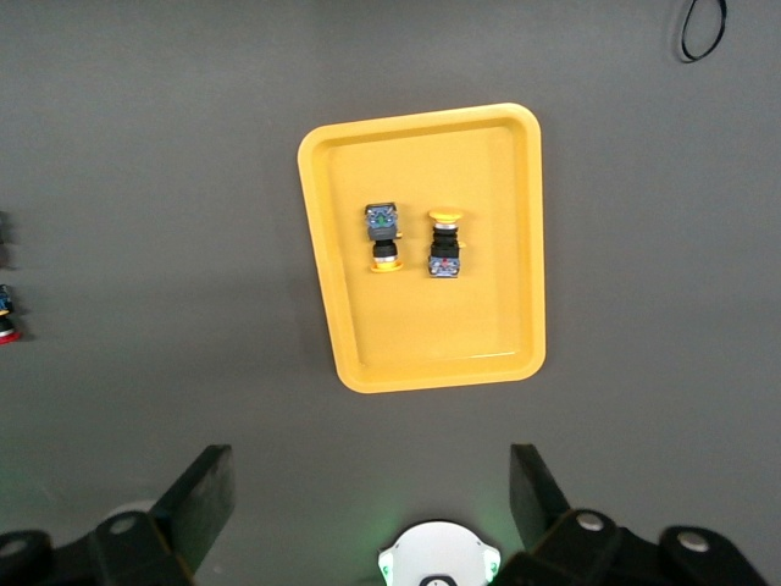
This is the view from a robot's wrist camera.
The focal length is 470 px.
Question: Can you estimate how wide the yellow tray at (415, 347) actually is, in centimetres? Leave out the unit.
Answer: 26.6

